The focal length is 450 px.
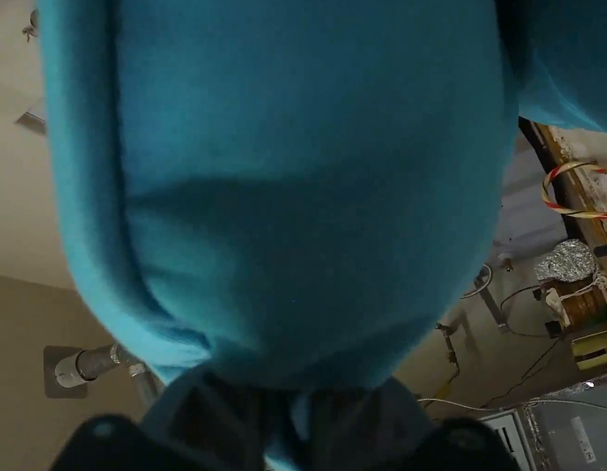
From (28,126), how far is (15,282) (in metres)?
1.335

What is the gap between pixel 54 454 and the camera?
2151 millimetres

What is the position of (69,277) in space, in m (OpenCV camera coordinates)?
(-1.342, 0.244, 2.487)

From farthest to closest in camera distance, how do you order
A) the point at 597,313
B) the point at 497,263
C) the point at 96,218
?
the point at 497,263, the point at 597,313, the point at 96,218

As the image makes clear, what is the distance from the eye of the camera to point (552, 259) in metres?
1.689

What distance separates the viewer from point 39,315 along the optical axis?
2390mm

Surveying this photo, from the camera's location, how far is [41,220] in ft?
6.208

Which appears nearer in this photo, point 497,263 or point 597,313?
point 597,313

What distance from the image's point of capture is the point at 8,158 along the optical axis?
148.0 centimetres

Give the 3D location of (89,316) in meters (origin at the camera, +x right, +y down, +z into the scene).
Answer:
(-1.315, 0.504, 2.682)

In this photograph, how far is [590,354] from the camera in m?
1.451

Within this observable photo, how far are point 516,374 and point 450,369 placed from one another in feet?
0.960

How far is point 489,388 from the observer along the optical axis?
198.8cm

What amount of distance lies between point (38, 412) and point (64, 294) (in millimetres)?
706

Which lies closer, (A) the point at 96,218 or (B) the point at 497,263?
(A) the point at 96,218

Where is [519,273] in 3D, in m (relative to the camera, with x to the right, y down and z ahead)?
(0.882, 0.155, 1.812)

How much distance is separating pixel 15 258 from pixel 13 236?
24.8 centimetres

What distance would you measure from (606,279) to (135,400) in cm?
257.9

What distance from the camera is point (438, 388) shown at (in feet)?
6.917

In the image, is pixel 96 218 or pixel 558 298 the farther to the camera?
pixel 558 298

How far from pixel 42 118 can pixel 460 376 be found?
200.2 cm

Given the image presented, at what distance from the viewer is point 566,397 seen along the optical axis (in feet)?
4.649

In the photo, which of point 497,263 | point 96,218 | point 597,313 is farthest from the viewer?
point 497,263
